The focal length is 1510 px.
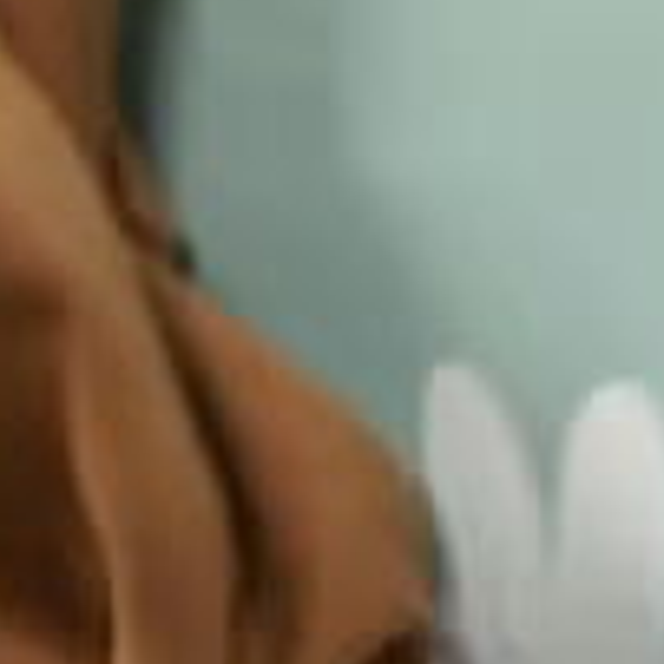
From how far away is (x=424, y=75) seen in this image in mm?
143

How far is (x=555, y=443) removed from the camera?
5.66 inches

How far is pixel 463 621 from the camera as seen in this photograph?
0.160 m

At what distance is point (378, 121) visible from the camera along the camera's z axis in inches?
5.88

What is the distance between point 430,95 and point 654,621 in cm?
5.3

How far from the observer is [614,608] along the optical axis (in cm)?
14.4

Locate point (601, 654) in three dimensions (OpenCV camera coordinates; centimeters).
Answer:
(2.6, 3.1, 14.6)

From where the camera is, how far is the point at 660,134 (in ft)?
0.415

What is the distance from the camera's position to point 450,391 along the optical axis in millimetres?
152

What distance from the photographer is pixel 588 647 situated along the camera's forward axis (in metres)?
0.148

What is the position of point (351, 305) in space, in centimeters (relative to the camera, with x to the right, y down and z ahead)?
(0.2, -0.3, 16.0)

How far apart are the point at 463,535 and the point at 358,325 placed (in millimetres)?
25

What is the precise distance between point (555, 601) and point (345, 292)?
0.127ft

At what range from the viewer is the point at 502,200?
5.53 inches

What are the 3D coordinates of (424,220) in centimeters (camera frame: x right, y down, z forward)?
(0.9, -1.1, 14.8)

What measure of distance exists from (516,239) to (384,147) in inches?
0.70

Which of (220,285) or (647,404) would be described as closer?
(647,404)

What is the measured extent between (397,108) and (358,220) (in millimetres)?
13
